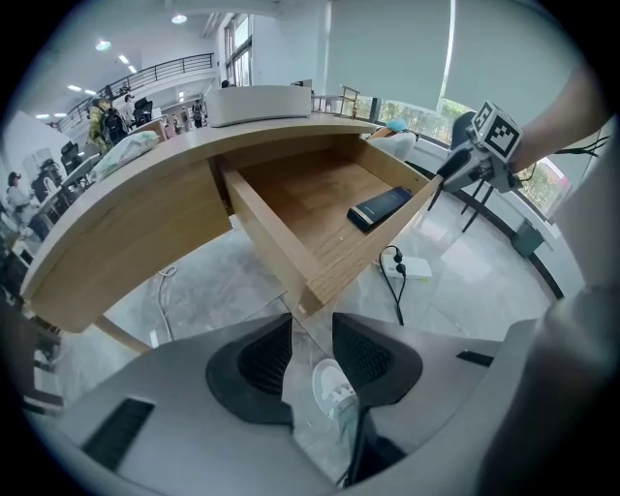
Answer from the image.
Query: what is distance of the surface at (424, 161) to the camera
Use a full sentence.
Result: The image puts the surface at (424, 161) at a depth of 1.256 metres.
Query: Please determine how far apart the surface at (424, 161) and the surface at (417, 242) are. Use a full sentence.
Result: A string stretched from the surface at (424, 161) to the surface at (417, 242) would measure 1.318 metres.
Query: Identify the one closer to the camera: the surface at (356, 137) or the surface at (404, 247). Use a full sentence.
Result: In this photo, of the surface at (356, 137) and the surface at (404, 247), the one closer to the camera is the surface at (356, 137).
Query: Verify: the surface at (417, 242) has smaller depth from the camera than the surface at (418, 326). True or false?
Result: false
